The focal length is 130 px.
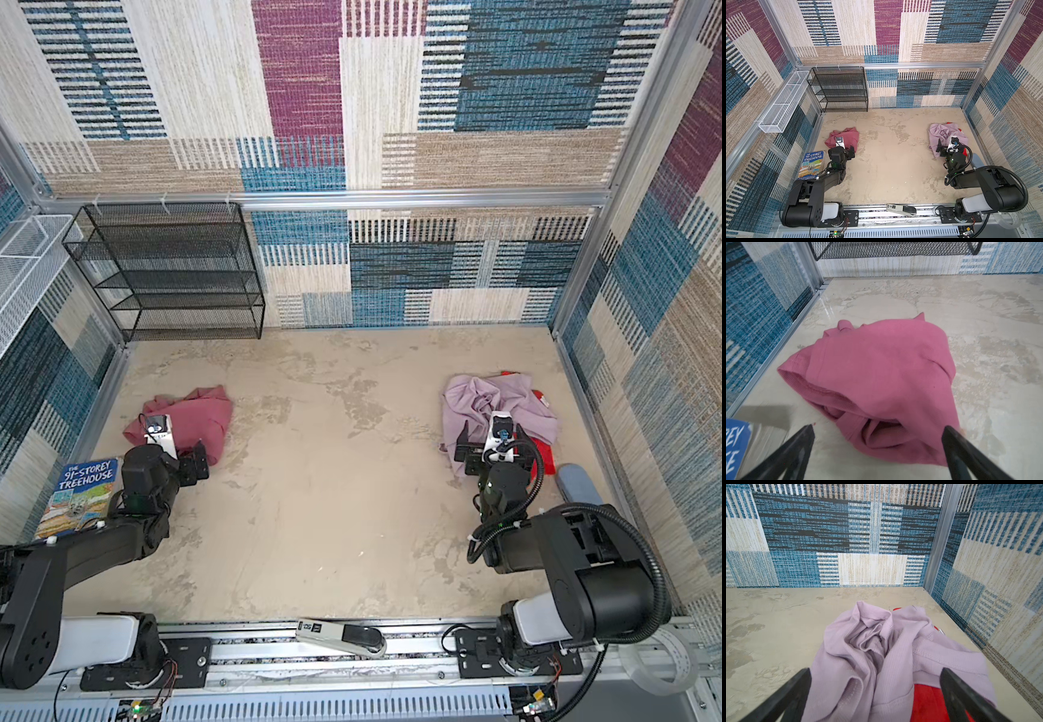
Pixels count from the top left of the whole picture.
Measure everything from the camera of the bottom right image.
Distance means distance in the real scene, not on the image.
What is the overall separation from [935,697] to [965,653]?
65 millimetres

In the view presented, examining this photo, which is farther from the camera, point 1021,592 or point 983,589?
point 983,589

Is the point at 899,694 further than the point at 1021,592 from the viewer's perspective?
No

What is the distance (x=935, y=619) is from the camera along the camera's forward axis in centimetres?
38.1

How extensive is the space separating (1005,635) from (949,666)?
0.760 ft

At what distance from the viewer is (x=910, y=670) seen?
134mm

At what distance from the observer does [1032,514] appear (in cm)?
25.8

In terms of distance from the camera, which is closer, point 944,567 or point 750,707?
point 750,707

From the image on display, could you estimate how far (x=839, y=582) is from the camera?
1.633 feet

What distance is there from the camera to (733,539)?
36.2 centimetres

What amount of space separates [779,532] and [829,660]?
0.43m

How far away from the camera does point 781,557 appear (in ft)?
1.36

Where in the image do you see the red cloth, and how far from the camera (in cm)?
(926, 702), 14.3 cm

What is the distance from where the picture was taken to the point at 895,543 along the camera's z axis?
0.47 meters

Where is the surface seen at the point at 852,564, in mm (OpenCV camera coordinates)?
(-118, -131, 478)

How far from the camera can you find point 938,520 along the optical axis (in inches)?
18.37

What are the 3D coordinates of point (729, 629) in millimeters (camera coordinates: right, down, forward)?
(-335, 54, 264)

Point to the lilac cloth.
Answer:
(872,649)

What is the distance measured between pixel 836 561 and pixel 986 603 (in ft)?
1.50
